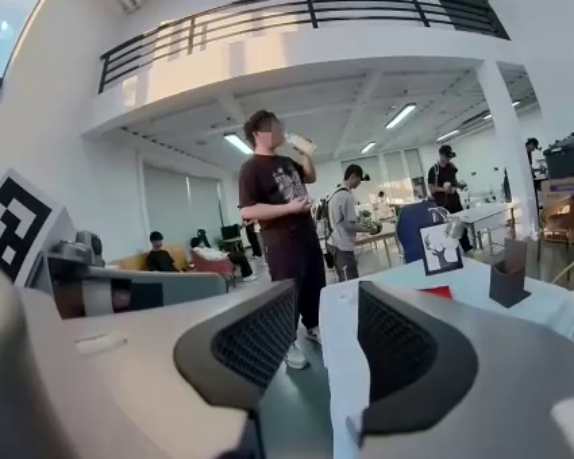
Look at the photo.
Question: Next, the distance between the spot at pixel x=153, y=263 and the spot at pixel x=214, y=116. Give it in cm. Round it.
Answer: 245 centimeters.

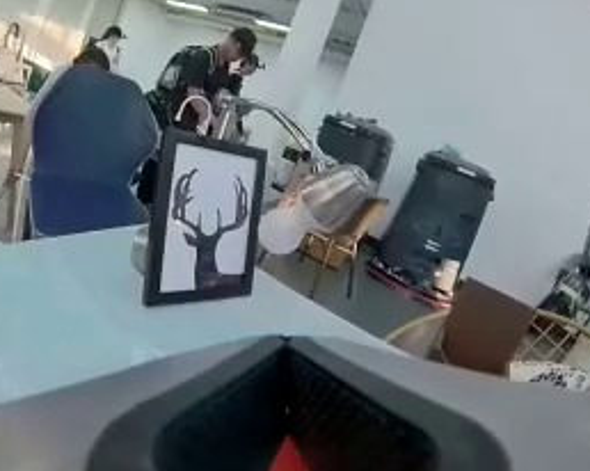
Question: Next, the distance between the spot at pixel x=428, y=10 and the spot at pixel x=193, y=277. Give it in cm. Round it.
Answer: 320 centimeters.

